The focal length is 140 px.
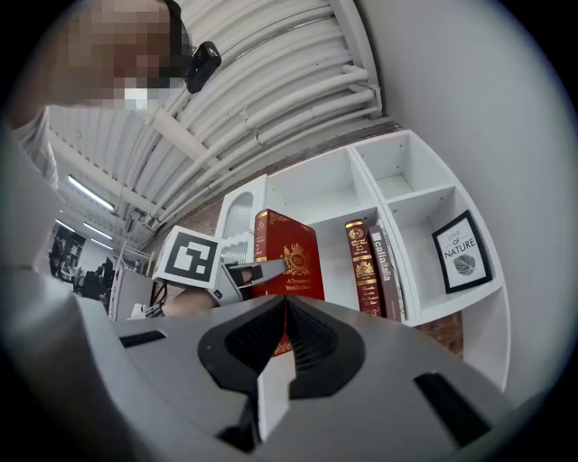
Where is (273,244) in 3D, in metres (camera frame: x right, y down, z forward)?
(-0.031, 0.031, 0.253)

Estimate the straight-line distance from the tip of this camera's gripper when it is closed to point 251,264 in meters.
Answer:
0.098

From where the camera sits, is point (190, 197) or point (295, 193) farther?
point (190, 197)

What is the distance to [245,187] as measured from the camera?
678 mm

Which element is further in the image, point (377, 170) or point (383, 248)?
point (377, 170)

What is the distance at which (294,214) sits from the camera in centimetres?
76.4

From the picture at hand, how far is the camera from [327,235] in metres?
0.488

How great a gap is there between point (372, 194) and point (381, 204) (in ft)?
0.142

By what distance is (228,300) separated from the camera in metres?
0.142

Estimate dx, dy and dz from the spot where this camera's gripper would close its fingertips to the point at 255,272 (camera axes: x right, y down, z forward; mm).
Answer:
(-43, 11, 84)

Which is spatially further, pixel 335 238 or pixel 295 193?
pixel 295 193

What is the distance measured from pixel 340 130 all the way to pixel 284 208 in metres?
0.964

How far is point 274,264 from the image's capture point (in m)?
0.219

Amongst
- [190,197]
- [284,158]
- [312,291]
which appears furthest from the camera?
[190,197]

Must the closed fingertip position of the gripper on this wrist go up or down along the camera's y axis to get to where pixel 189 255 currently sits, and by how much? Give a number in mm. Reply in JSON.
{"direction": "up", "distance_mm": 22}

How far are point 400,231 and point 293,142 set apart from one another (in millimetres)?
1051

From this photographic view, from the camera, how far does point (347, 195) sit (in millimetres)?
666

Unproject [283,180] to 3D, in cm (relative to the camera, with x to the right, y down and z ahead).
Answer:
(-3.3, -23.8, 66.2)

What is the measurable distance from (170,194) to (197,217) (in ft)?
1.638

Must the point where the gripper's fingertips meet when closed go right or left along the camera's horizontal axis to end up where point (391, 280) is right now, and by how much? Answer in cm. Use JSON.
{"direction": "right", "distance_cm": 23.6}

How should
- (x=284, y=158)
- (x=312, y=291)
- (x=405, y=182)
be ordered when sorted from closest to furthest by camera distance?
(x=312, y=291) < (x=405, y=182) < (x=284, y=158)

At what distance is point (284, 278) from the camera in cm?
23.9

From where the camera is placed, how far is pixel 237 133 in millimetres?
944

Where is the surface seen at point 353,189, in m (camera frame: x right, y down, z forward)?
(0.334, -0.206, 0.662)

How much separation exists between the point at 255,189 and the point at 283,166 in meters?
0.680

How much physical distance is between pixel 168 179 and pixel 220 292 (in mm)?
2580

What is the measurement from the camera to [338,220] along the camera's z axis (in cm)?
41.1
